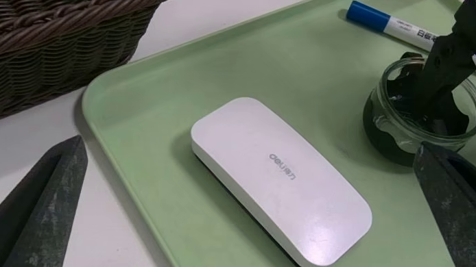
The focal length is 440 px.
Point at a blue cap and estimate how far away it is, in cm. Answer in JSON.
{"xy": [363, 15], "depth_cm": 40.6}
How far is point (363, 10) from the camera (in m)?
0.405
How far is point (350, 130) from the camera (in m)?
0.348
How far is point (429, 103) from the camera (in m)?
0.305
